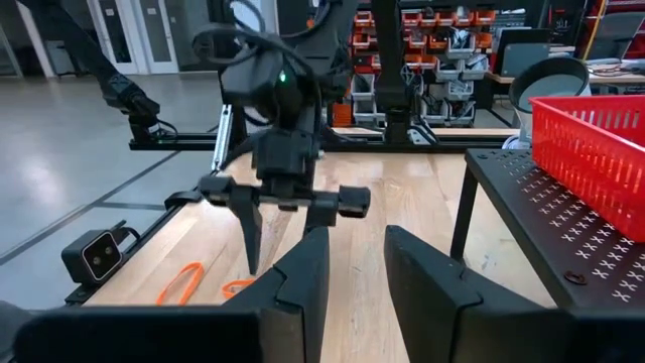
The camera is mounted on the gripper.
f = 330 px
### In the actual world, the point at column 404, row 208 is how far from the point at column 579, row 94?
0.312 meters.

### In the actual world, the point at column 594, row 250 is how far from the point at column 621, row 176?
0.045 meters.

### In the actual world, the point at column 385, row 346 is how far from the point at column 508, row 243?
0.226 meters.

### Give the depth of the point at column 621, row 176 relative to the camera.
0.187 meters.

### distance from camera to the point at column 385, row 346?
0.289 meters.

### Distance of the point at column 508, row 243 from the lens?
0.410 meters.

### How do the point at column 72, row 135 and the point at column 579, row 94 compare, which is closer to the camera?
The point at column 579, row 94.

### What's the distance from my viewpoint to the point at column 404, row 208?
0.499 meters.

